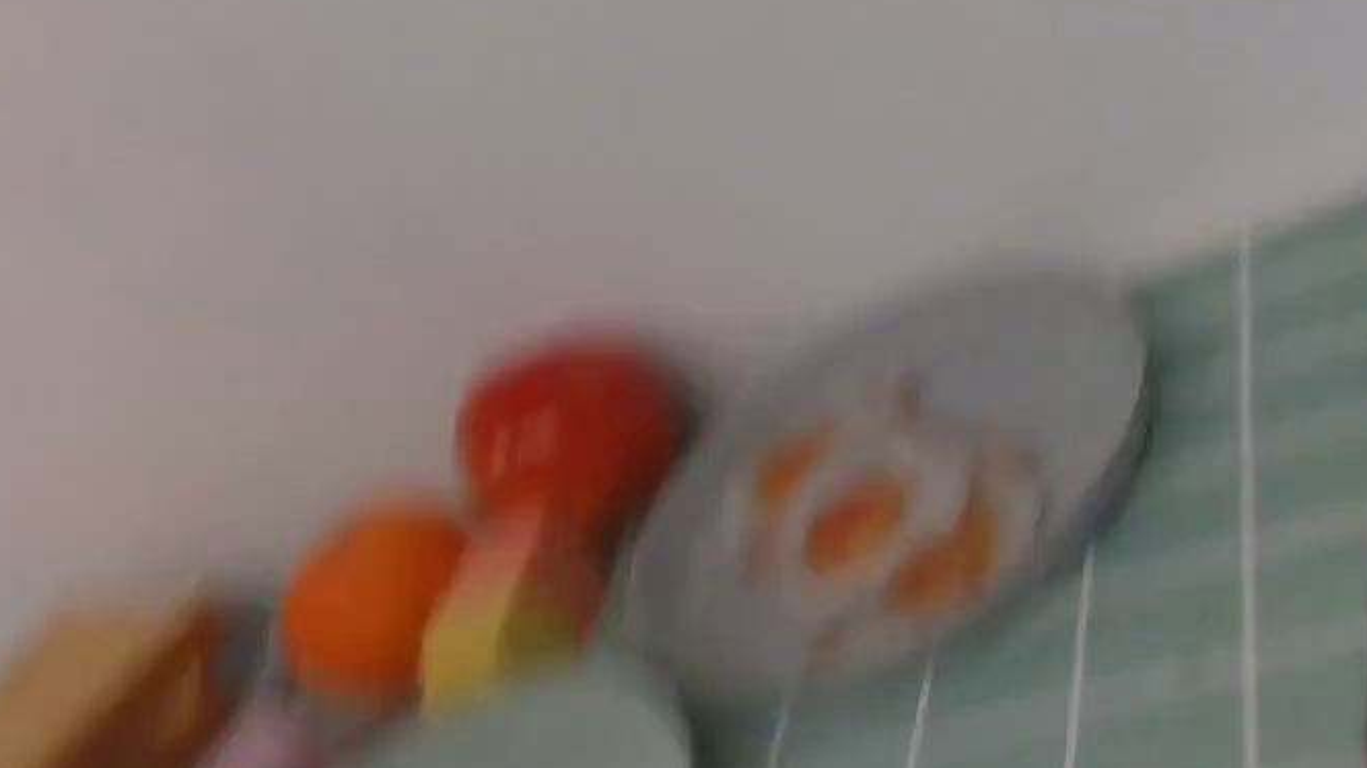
> I'd like to know the width of the orange at pixel 371,581. Report lengths in millimeters. Number only.
49
> Say the depth of the orange at pixel 371,581. Report lengths in millimeters. Number only.
633
